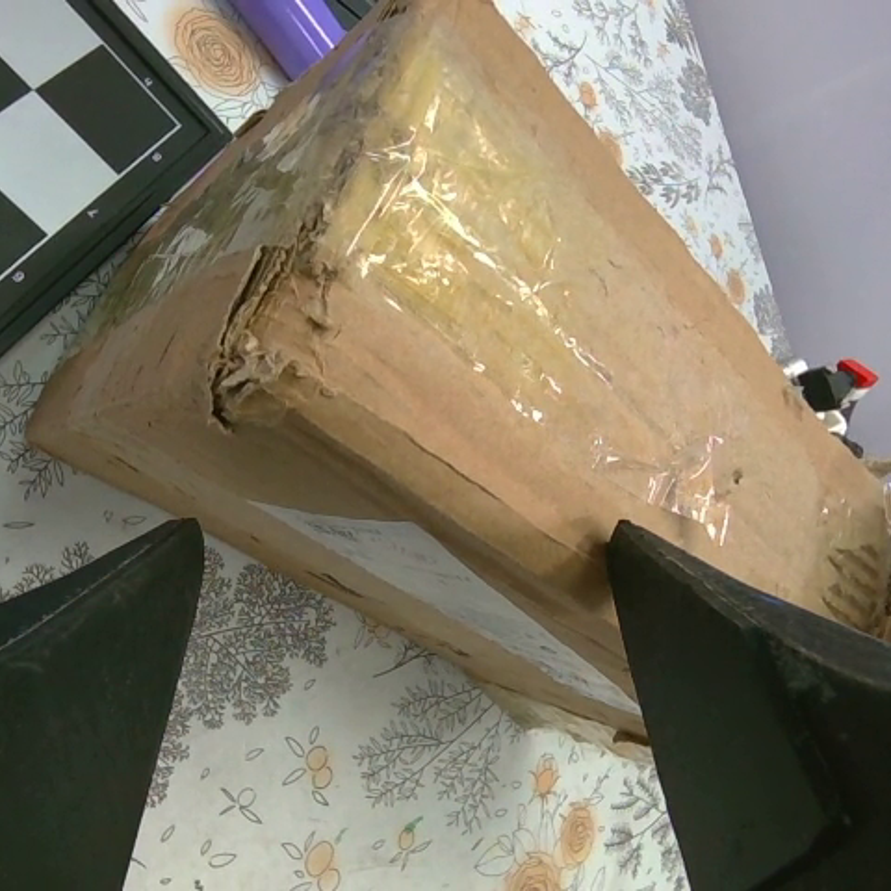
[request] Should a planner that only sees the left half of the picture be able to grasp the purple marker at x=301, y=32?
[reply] yes
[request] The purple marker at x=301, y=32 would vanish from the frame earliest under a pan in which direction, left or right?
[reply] right
